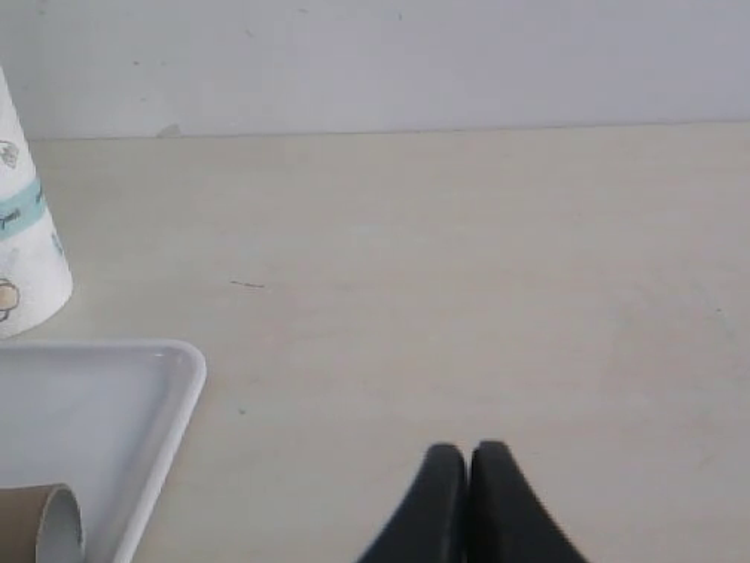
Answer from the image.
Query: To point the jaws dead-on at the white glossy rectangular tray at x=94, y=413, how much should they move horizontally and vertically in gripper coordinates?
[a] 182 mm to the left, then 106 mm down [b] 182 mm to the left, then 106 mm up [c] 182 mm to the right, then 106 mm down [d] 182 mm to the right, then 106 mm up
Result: [a]
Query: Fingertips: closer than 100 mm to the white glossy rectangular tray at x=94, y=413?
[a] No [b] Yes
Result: [a]
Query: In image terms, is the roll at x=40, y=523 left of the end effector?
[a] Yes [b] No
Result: [a]
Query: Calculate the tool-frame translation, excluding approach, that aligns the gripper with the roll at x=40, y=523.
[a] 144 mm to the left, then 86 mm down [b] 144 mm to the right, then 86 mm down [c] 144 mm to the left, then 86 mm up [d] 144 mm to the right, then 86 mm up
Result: [a]
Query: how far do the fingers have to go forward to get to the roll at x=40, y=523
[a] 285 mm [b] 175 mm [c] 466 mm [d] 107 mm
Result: [d]
